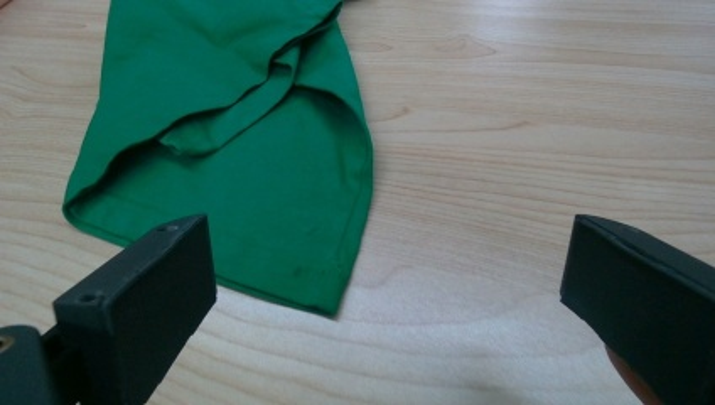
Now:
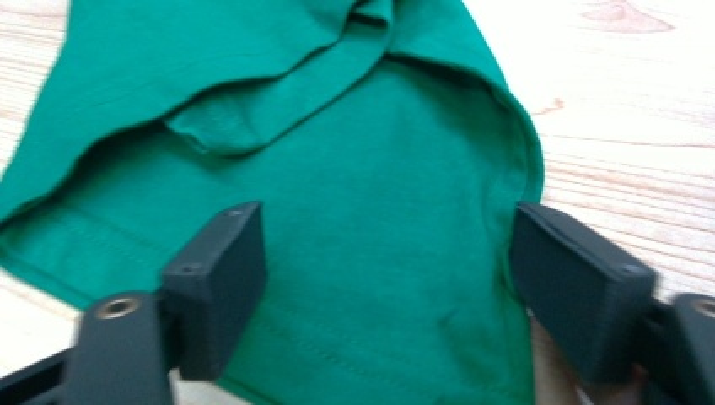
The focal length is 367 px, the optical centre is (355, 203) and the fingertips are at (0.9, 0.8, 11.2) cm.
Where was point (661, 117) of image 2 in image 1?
[471, 113]
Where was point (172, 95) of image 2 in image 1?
[161, 123]
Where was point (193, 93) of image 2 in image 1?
[173, 121]
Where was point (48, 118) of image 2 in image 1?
[92, 142]
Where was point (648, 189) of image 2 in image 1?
[448, 159]
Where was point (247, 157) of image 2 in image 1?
[207, 156]
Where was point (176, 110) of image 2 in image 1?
[164, 131]
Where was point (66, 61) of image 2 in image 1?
[101, 110]
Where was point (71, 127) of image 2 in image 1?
[105, 146]
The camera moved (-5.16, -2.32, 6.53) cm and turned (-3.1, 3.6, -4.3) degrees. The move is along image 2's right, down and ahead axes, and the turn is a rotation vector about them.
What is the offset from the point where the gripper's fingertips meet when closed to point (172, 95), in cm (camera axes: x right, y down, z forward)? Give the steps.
In image 1: (161, 123)
Lens distortion: small
Without the rotation = (161, 123) rotated by (3.1, -3.6, 4.3) degrees = (135, 83)
Disparity in x = 135 - 172 = -37 px
Pixels from centre = 135 - 355 = -220 px
Depth = (focal length * move right - pixels from centre * move ahead) / disparity = (367 * (-5.16) - (-220) * 6.53) / (-37) = (-1893.72 - (-1436.6)) / (-37) = -457.12 / (-37) = 12.4 cm
Right of the camera = (x - centre x) * depth / focal length = (172 - 355) * 12.4 / 367 = -6.2 cm
Down from the camera = (y - centre y) * depth / focal length = (95 - 203) * 12.4 / 367 = -3.6 cm
From the fingertips = (right, down, depth) - fingertips = (-6.2, -3.6, 12.4) - (0.9, 0.8, 11.2) = (-7.1, -4.4, 1.2) cm
If I closed now, would that point be between the fingertips? no
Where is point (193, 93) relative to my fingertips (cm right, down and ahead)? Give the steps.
In image 1: (173, 121)
Lens distortion: small
Without the rotation = (173, 121) rotated by (3.1, -3.6, 4.3) degrees = (148, 82)
Disparity in x = 148 - 193 = -45 px
Pixels from centre = 148 - 355 = -207 px
Depth = (focal length * move right - pixels from centre * move ahead) / disparity = (367 * (-5.16) - (-207) * 6.53) / (-45) = (-1893.72 - (-1351.71)) / (-45) = -542.01 / (-45) = 12.0 cm
Right of the camera = (x - centre x) * depth / focal length = (193 - 355) * 12.0 / 367 = -5.3 cm
Down from the camera = (y - centre y) * depth / focal length = (93 - 203) * 12.0 / 367 = -3.6 cm
From the fingertips = (right, down, depth) - fingertips = (-5.3, -3.6, 12.0) - (0.9, 0.8, 11.2) = (-6.2, -4.4, 0.8) cm
If I closed now, would that point be between the fingertips? no
